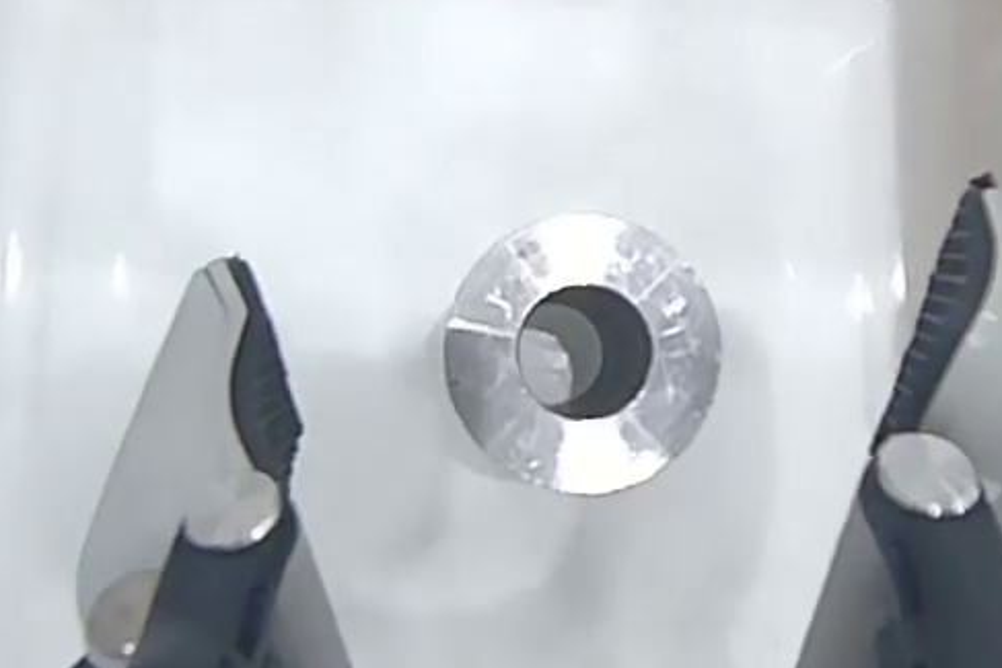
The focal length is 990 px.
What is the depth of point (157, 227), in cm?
17.6
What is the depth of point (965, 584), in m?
0.08
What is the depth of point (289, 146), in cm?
18.1
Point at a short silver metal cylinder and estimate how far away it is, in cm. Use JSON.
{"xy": [583, 348], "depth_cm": 13.8}
